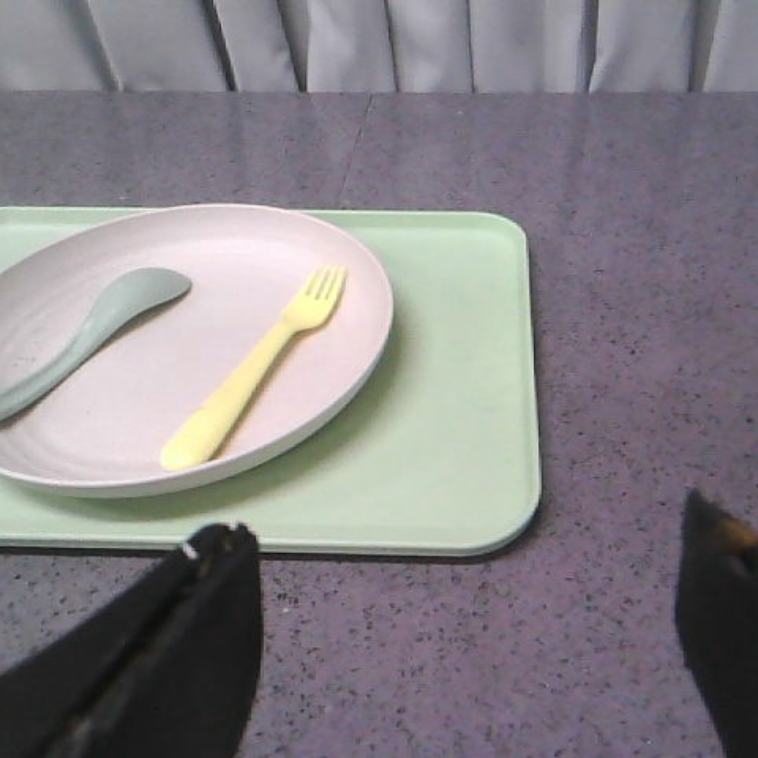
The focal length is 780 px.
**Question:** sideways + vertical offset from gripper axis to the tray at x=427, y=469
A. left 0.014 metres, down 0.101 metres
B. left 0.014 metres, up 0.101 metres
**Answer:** A. left 0.014 metres, down 0.101 metres

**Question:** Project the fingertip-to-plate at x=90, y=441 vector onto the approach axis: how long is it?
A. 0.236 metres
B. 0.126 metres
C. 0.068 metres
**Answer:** A. 0.236 metres

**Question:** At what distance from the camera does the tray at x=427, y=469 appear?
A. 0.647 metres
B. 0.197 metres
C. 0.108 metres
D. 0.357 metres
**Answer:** D. 0.357 metres

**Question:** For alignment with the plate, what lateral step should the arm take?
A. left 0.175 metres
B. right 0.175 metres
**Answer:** A. left 0.175 metres

